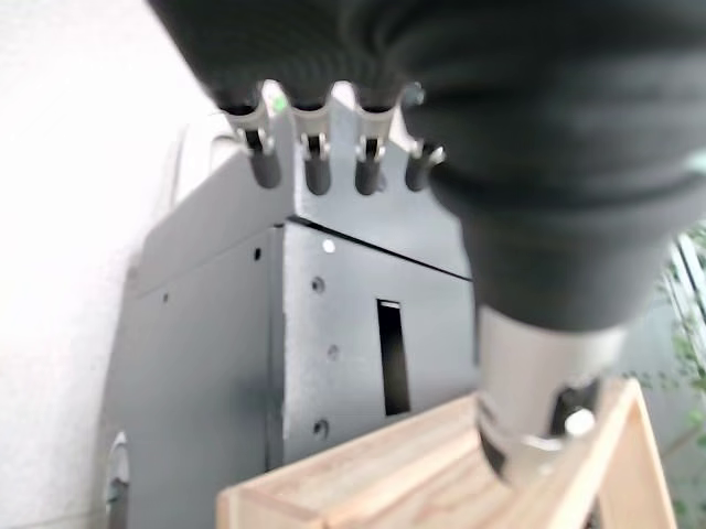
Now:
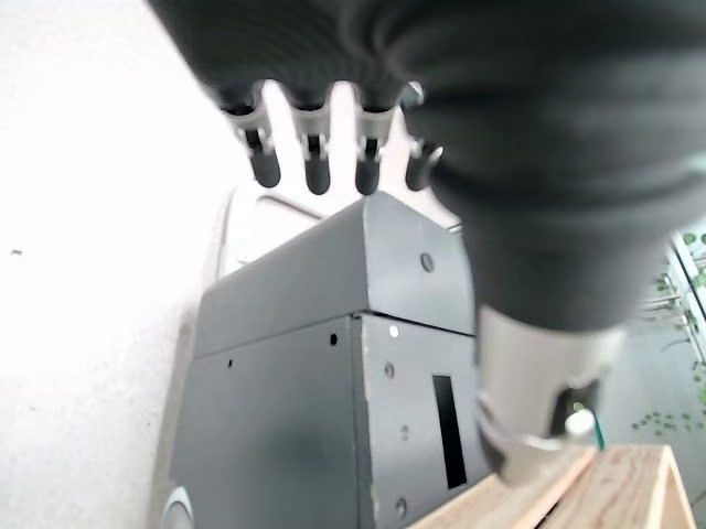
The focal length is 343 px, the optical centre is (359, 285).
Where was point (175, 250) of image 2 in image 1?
[121, 187]
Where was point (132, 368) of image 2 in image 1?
[72, 310]
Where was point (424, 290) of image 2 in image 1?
[372, 209]
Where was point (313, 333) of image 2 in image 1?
[240, 251]
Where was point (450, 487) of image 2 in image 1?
[388, 414]
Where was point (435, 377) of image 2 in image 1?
[379, 301]
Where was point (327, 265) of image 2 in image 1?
hidden
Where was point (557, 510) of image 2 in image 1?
hidden
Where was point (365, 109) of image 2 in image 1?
on the gripper
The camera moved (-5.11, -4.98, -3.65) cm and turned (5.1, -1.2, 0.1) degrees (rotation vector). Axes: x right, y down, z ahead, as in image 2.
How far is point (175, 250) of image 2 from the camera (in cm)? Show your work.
In image 1: (121, 187)
Lens distortion: small
Without the rotation = (121, 187) rotated by (-5.1, 1.2, -0.1) degrees = (136, 221)
Parallax in x = 136 - 175 = -39 px
Pixels from centre = 136 - 359 = -223 px
Depth = (focal length * move right - pixels from centre * move ahead) / parallax = (343 * (-5.11) - (-223) * (-3.65)) / (-39) = (-1752.73 - 813.95) / (-39) = -2566.68 / (-39) = 65.8 cm
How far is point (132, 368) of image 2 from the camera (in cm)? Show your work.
In image 1: (72, 310)
Lens distortion: small
Without the rotation = (72, 310) rotated by (-5.1, 1.2, -0.1) degrees = (81, 341)
Parallax in x = 81 - 132 = -51 px
Pixels from centre = 81 - 359 = -278 px
Depth = (focal length * move right - pixels from centre * move ahead) / parallax = (343 * (-5.11) - (-278) * (-3.65)) / (-51) = (-1752.73 - 1014.7) / (-51) = -2767.43 / (-51) = 54.3 cm
